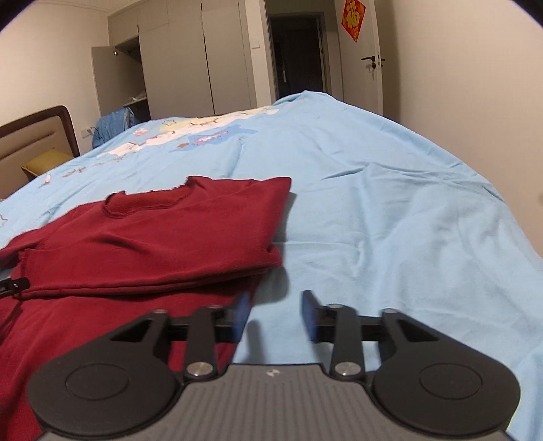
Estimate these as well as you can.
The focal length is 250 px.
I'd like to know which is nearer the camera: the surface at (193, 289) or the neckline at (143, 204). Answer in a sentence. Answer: Of the surface at (193, 289) and the neckline at (143, 204), the one in front from the camera's view is the surface at (193, 289).
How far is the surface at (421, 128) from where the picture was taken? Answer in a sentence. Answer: In this image, the depth of the surface at (421, 128) is roughly 1719 millimeters.
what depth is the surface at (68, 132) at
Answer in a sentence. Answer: The surface at (68, 132) appears at a camera distance of 1565 millimeters.
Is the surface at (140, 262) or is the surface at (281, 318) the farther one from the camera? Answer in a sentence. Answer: Checking the surface at (140, 262) against the surface at (281, 318), the farther from the camera turns out to be the surface at (140, 262).
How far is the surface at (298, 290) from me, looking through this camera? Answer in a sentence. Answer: The distance between the lens and the surface at (298, 290) is 199 millimeters.
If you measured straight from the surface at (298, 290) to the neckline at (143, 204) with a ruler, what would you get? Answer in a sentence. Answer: Between the surface at (298, 290) and the neckline at (143, 204), the distance is 279 millimeters.
